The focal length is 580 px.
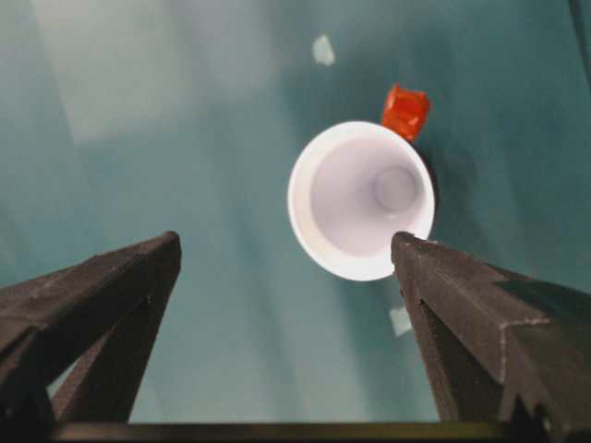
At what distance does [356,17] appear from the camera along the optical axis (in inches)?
14.50

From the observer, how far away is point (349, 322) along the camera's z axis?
40.2 cm

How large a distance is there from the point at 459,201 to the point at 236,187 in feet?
0.490

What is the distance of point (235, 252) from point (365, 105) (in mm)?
133

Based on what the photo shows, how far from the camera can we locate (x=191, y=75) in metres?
0.388

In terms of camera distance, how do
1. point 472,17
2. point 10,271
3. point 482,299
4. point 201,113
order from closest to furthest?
point 482,299, point 472,17, point 201,113, point 10,271

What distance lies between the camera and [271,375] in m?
0.415

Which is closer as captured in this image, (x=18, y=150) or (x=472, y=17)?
(x=472, y=17)

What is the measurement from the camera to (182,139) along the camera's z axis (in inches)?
15.62

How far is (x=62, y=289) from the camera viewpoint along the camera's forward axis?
0.259 ft

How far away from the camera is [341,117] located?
0.380 m

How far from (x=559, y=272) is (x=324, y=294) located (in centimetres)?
15.6

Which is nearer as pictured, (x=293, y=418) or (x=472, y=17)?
(x=472, y=17)

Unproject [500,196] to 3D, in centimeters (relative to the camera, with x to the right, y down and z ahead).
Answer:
(12.6, -3.4, 37.5)

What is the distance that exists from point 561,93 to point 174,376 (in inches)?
12.90

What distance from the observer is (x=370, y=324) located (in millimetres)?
401

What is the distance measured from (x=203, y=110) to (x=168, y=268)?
29.5 centimetres

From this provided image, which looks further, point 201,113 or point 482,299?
point 201,113

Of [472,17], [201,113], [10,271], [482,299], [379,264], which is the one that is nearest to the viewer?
[482,299]

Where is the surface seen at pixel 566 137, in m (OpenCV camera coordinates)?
(0.164, -0.070, 0.364)

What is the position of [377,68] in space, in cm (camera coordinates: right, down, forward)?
(4.5, -11.6, 37.2)

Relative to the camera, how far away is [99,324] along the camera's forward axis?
0.269ft

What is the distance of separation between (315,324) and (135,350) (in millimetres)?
305
